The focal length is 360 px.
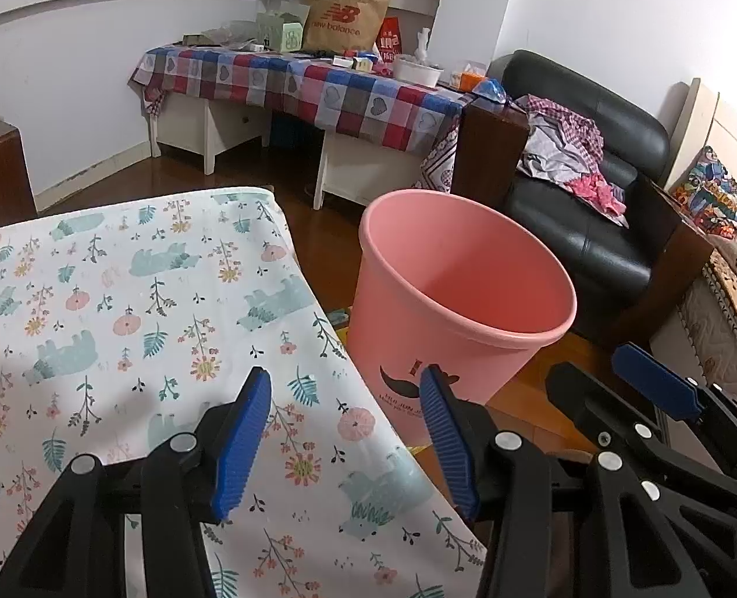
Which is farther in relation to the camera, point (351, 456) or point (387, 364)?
point (387, 364)

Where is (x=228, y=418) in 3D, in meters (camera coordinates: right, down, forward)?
(-0.037, 0.033, 0.088)

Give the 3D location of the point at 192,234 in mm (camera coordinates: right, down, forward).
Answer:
(-169, -61, 312)

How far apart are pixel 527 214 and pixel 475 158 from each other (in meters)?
0.21

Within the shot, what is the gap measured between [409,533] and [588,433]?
0.12 m

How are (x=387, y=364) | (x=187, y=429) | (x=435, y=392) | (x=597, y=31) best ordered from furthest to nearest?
1. (x=597, y=31)
2. (x=387, y=364)
3. (x=187, y=429)
4. (x=435, y=392)

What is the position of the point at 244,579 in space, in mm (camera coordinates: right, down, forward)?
(-60, 144, 132)

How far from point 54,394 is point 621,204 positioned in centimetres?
147.2

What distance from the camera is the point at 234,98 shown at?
3.508 feet

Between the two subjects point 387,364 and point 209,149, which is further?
point 209,149

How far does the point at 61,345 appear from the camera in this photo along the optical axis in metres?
0.19

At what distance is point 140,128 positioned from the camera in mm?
1251

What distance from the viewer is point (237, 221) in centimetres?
33.8

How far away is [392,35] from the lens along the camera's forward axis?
52.94 inches

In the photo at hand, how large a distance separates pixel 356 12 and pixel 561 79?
853mm

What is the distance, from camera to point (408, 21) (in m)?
1.33

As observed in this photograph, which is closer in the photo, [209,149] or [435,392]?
[435,392]

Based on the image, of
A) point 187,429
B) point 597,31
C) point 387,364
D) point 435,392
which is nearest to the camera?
point 435,392

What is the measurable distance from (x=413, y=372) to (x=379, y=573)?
183mm

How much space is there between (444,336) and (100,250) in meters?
0.32

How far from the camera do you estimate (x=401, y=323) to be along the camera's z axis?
283 millimetres

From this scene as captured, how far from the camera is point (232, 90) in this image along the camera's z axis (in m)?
1.05

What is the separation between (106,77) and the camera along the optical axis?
930 millimetres
